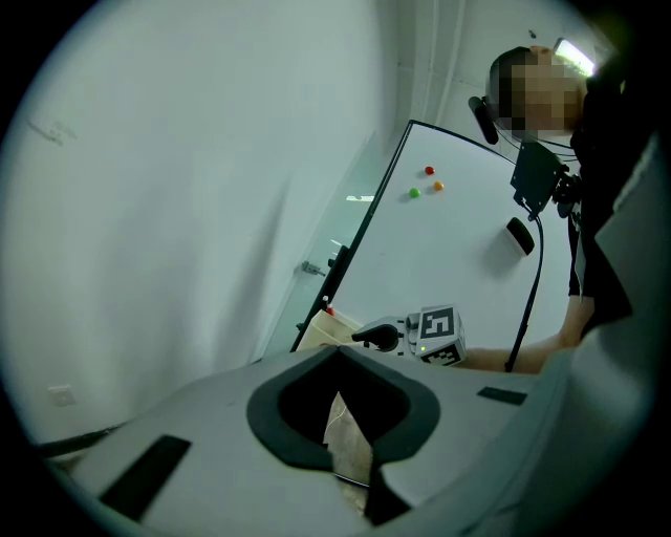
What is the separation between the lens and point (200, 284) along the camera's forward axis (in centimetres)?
47.9

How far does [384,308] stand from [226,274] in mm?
607

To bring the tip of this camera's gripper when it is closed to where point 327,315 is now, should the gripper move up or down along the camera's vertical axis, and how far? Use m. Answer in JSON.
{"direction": "down", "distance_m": 0.056}

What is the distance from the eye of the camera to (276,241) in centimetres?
79.4

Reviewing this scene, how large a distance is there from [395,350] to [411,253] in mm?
244

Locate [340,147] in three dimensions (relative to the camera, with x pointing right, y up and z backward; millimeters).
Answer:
(43, 803, -903)

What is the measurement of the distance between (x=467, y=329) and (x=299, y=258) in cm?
98.3

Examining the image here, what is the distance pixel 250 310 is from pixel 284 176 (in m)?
0.72

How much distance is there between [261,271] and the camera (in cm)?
78.0

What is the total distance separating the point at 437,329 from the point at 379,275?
0.697 feet

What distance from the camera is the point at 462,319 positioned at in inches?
12.64

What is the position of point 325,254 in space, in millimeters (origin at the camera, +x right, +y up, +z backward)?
(-61, 102, -1160)

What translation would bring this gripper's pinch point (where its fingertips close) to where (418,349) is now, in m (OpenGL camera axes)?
(0.112, -0.062, -0.084)

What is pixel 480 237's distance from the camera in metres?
0.33

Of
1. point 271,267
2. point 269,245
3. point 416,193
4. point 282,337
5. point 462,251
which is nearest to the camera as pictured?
point 462,251

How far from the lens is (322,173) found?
0.88 metres

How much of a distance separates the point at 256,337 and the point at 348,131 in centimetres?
154.3

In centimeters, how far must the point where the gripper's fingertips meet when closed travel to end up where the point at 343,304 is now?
29.9

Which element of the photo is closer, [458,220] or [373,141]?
[458,220]

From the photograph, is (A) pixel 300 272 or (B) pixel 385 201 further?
(A) pixel 300 272

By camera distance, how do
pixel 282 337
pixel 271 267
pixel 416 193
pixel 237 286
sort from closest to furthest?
pixel 416 193, pixel 237 286, pixel 271 267, pixel 282 337

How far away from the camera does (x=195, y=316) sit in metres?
0.49

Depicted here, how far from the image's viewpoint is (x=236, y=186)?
1.509ft

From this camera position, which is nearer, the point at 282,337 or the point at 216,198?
the point at 216,198

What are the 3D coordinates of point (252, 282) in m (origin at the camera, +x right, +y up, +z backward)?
(-0.411, -0.073, -0.746)

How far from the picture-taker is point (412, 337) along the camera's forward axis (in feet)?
0.77

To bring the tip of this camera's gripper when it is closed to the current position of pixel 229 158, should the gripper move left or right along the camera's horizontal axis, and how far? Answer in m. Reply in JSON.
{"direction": "left", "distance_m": 0.335}
